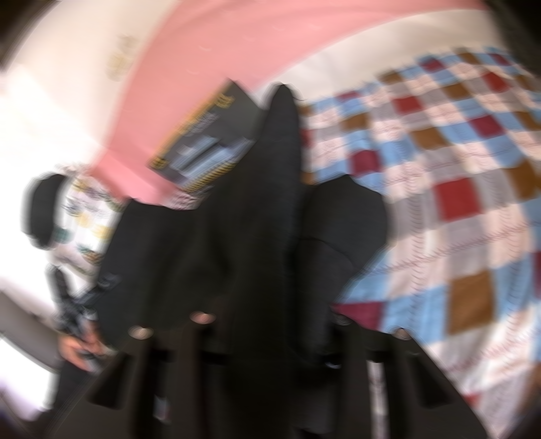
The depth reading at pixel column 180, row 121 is seventy-five centimetres.
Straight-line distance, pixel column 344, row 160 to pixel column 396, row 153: eleven centimetres.
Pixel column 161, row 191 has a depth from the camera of one hundred twenty-five centimetres.
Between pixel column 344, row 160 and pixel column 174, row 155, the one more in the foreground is pixel column 344, row 160.
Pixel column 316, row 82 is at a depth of fifty-two centimetres.
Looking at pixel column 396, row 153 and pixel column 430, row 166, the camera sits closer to pixel column 430, row 166.
